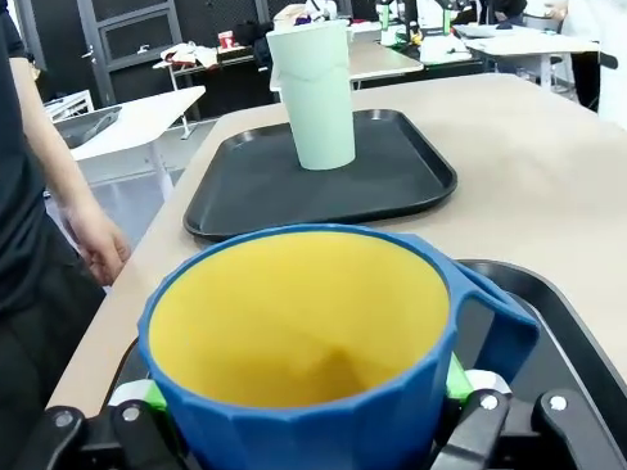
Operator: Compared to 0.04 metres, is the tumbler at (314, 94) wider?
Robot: Yes.
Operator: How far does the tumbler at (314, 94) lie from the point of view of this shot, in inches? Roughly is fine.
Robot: 19 inches, roughly.
